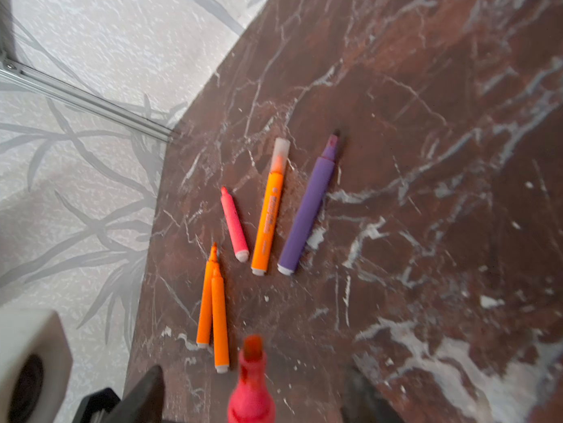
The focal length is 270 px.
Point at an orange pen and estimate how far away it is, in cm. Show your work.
Position in the image: (269, 212)
Edge pixels: (257, 275), (282, 138)
Size in pixels = sqrt((282 - 257)^2 + (275 - 138)^2) = 139 px
True size ≈ 13.4 cm
Distance = focal length * true size / size in pixels = 270 * 13.4 / 139 = 26.0 cm
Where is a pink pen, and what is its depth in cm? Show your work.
Position in the image: (250, 408)
Edge pixels: (230, 399), (272, 399)
Size in pixels = 272 - 230 = 42 px
True size ≈ 1.3 cm
Distance = focal length * true size / size in pixels = 270 * 1.3 / 42 = 8.4 cm
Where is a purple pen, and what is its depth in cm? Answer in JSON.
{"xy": [326, 163], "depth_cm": 22.5}
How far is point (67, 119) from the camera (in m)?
0.69
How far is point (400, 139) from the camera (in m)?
0.19
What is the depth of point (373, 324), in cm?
17.5
